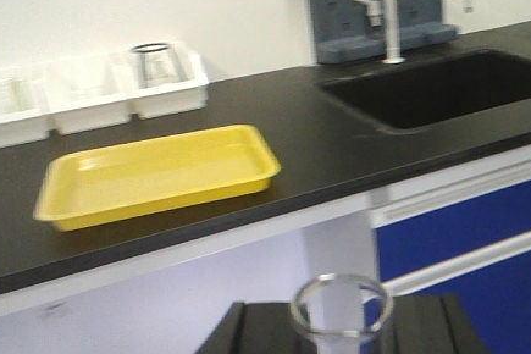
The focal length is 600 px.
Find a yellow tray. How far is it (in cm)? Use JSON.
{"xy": [94, 187], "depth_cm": 96.8}
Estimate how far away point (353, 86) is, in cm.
144.8
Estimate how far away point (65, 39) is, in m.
1.342
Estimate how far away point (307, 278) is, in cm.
135.9
